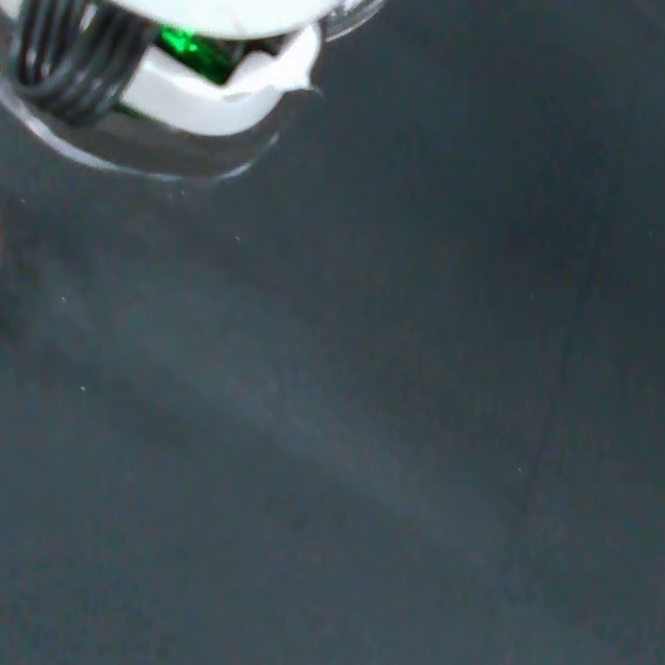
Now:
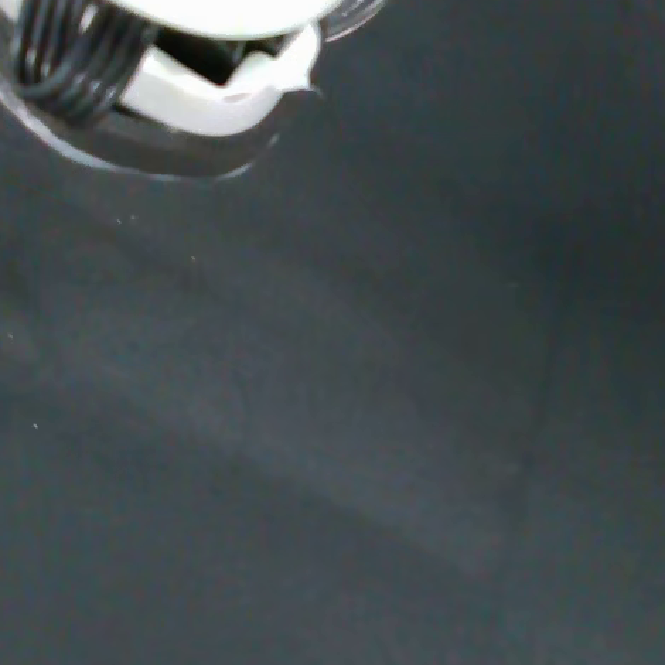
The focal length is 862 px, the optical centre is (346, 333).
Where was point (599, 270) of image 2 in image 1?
[607, 283]
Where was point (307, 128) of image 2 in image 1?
[346, 120]
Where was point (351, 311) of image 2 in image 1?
[379, 302]
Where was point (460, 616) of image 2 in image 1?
[466, 599]
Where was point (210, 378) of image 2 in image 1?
[246, 355]
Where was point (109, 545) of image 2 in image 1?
[148, 508]
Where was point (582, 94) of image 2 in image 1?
[600, 111]
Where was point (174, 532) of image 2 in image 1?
[209, 500]
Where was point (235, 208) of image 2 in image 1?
[276, 193]
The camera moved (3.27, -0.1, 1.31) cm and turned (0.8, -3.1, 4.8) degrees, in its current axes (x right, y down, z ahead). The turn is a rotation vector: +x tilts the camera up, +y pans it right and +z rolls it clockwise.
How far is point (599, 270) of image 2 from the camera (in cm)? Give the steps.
Same point in image 1: (607, 283)
Lens distortion: small
With the camera's turn undone = (607, 283) rotated by (-0.8, 3.1, -4.8) degrees = (654, 270)
Parallax in x = 654 - 599 = 55 px
Pixels from centre = 654 - 346 = 308 px
Depth = (focal length * move right - pixels from centre * move ahead) / parallax = (862 * 3.27 - 308 * 1.31) / 55 = (2818.74 - 403.48) / 55 = 2415.26 / 55 = 43.9 cm
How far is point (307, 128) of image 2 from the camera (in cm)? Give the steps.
Same point in image 1: (346, 120)
Lens distortion: small
With the camera's turn undone = (346, 120) rotated by (-0.8, 3.1, -4.8) degrees = (375, 131)
Parallax in x = 375 - 307 = 68 px
Pixels from centre = 375 - 346 = 29 px
Depth = (focal length * move right - pixels from centre * move ahead) / parallax = (862 * 3.27 - 29 * 1.31) / 68 = (2818.74 - 37.99) / 68 = 2780.75 / 68 = 40.9 cm
